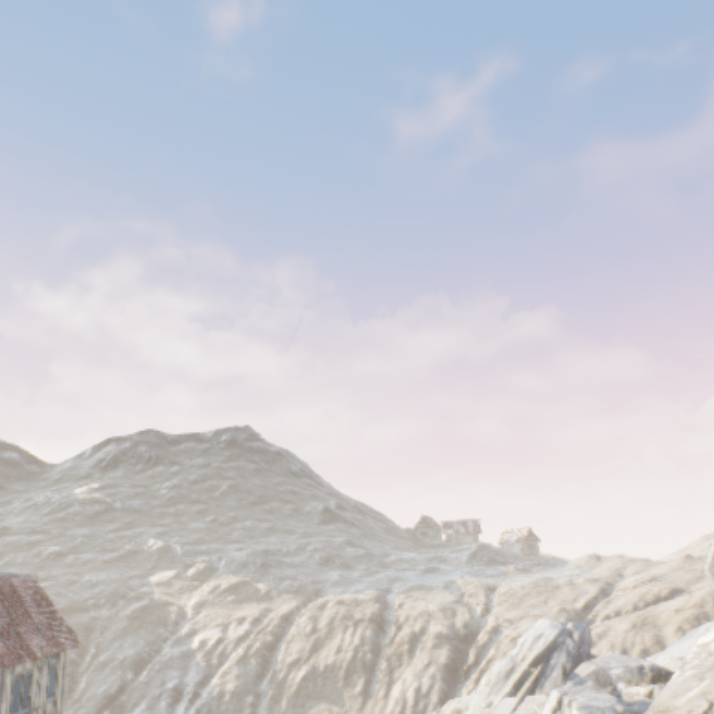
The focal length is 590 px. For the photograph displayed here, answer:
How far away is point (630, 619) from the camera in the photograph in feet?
149

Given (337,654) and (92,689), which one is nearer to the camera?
(92,689)

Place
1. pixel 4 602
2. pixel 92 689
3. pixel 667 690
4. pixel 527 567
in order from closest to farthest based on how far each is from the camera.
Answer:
pixel 4 602 → pixel 667 690 → pixel 92 689 → pixel 527 567

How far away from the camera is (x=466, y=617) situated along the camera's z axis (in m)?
52.9

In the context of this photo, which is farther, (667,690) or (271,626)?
(271,626)

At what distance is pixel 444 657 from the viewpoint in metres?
45.3

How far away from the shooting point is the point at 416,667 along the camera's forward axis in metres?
44.5

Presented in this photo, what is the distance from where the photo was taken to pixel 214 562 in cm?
7272

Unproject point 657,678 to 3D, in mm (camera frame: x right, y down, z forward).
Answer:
(13790, 15120, 27693)

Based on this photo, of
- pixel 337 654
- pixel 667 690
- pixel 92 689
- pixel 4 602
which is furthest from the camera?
pixel 337 654

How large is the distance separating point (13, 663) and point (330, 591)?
167 ft

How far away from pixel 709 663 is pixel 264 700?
30.7 m

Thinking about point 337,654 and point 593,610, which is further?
point 593,610

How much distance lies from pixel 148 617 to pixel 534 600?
3761 cm

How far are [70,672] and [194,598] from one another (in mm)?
18559

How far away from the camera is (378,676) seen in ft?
147

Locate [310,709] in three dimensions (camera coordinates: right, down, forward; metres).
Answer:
(-3.55, 26.73, 41.03)

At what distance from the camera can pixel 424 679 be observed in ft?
140

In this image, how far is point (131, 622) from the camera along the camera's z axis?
173 feet

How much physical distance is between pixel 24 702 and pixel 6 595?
4104 millimetres

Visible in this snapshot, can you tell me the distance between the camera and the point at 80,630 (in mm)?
50323

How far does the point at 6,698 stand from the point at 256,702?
2966 centimetres

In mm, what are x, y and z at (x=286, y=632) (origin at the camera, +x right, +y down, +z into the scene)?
(-6982, 27031, 53796)
